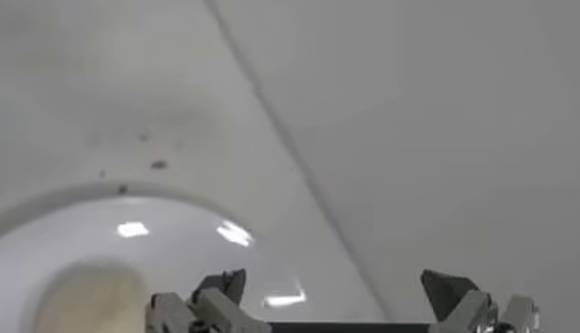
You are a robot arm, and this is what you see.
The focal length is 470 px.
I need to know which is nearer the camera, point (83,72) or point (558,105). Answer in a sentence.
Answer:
Of point (83,72) and point (558,105), the one in front from the camera's view is point (558,105).
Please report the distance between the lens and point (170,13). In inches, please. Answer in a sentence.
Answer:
In camera coordinates, point (170,13) has a depth of 19.2in.
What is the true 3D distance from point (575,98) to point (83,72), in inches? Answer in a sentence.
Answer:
Measured in 3D, the distance from point (575,98) to point (83,72) is 15.8in.
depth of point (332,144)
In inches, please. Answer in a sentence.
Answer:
The distance from the camera to point (332,144) is 20.0in.
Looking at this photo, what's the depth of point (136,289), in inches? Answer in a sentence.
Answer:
The camera is separated from point (136,289) by 13.9in.
